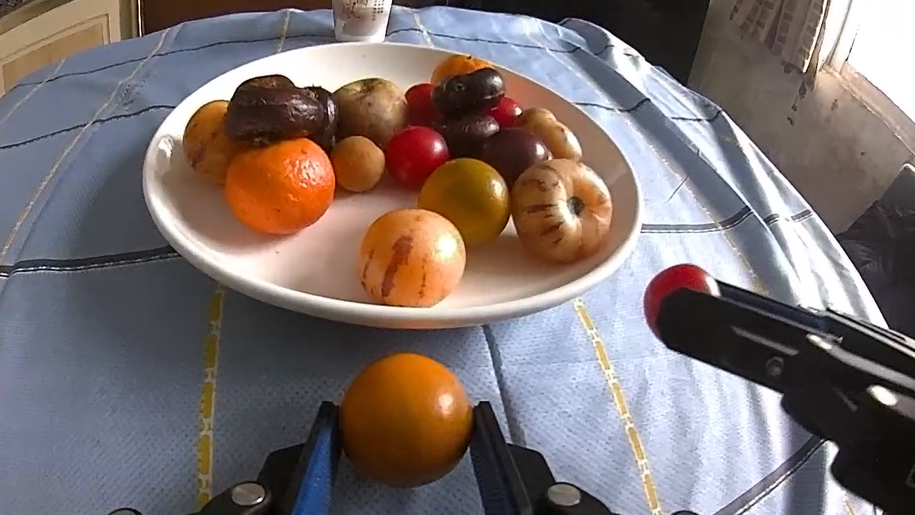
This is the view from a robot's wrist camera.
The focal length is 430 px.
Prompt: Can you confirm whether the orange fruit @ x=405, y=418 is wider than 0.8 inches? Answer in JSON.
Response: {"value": true}

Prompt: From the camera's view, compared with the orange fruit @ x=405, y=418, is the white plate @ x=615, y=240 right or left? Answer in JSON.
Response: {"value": "right"}

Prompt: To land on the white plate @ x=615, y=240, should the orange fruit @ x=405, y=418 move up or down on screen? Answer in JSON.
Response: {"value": "up"}

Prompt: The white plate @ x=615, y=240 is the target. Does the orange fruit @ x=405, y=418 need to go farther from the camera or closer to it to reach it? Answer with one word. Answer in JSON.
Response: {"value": "farther"}

